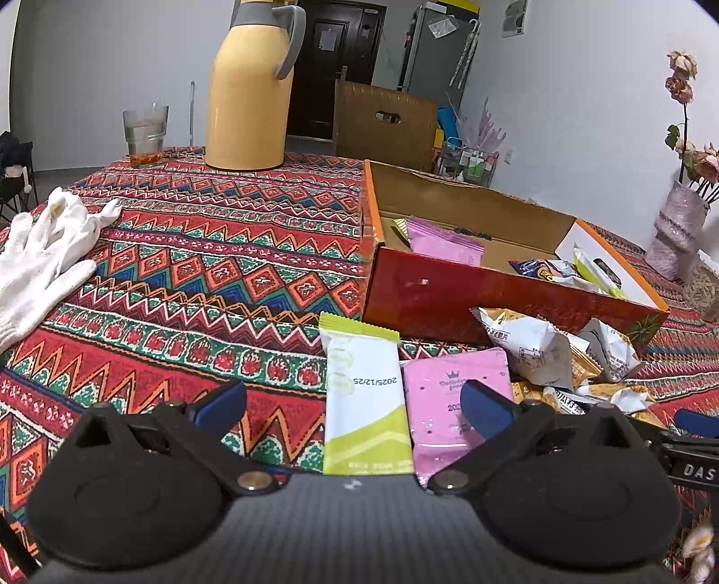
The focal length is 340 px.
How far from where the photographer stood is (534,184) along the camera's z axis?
4.748 feet

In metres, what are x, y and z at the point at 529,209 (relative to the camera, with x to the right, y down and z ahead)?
(0.238, -0.124, 0.403)

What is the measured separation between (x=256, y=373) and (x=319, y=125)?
4673 mm

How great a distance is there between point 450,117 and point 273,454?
9.004 feet

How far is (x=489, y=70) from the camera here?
1945 mm

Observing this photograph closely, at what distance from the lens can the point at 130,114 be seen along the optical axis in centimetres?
40.4

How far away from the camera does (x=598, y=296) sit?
0.214 metres

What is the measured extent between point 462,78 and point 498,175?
1.325 meters

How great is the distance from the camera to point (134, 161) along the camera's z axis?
1.494ft

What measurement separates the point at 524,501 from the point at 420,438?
111mm

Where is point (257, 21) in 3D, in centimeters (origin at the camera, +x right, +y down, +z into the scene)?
(-14.8, -42.2, 36.3)

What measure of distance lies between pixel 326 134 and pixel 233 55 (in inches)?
164.29

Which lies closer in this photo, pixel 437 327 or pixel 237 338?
pixel 237 338

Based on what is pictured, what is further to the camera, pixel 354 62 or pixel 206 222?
pixel 354 62

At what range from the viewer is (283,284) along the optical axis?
268 millimetres

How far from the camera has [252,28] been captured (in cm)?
36.6

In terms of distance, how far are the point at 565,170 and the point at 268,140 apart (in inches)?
52.54

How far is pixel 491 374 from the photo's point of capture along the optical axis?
17.7 cm

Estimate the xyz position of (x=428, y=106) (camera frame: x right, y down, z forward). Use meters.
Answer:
(0.266, -0.705, 1.061)

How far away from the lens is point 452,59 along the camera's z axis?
2309mm

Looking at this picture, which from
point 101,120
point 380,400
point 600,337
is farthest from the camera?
point 101,120

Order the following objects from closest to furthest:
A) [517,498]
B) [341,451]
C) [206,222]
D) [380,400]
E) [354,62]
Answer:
[517,498] < [341,451] < [380,400] < [206,222] < [354,62]

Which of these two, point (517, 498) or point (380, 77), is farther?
point (380, 77)
